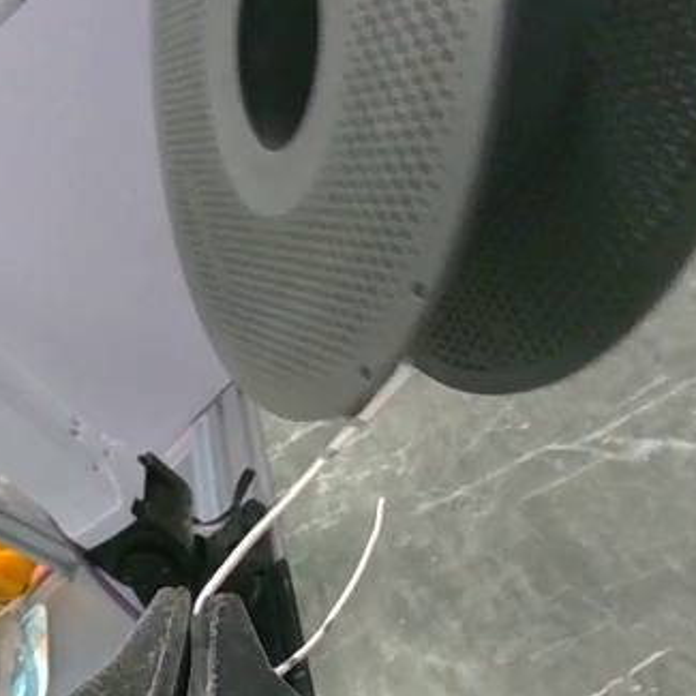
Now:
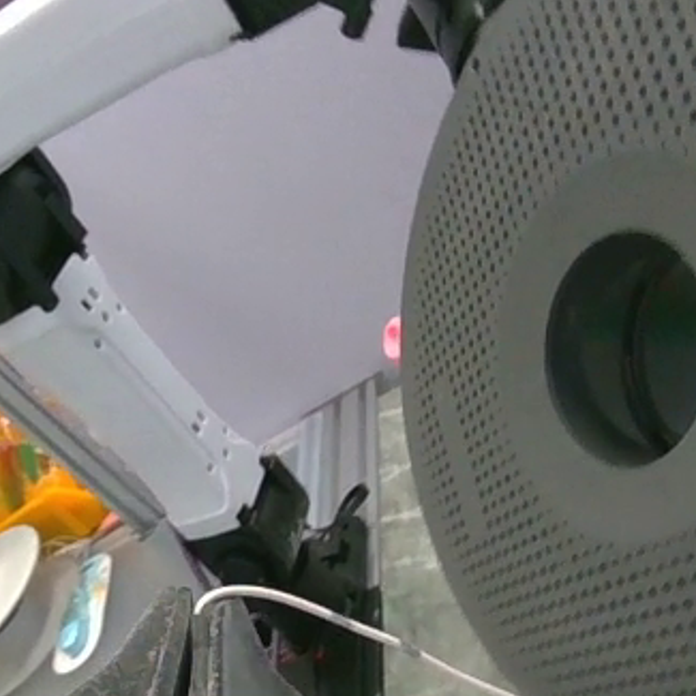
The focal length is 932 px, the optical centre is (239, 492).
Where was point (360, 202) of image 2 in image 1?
hidden
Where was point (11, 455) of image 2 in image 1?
out of view
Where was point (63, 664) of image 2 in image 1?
out of view
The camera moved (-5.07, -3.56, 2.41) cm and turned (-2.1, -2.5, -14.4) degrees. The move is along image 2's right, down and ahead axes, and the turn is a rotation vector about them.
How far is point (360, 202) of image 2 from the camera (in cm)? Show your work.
Same point in image 1: hidden, so can't triangulate
Estimated depth ~ 79.8 cm
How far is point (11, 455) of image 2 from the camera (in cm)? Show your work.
Same point in image 1: out of view, so can't triangulate
Estimated depth ~ 112.4 cm
